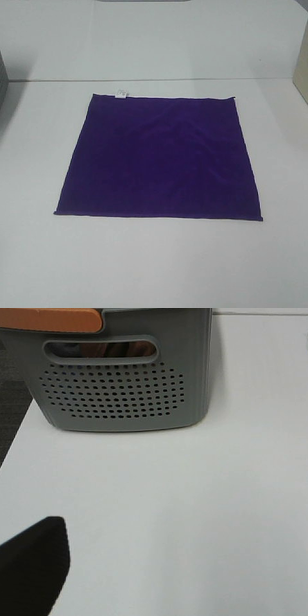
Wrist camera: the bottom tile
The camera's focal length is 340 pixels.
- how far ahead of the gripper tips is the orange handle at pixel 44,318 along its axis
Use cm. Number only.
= 25.5
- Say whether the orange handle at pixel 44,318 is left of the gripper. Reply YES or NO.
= YES
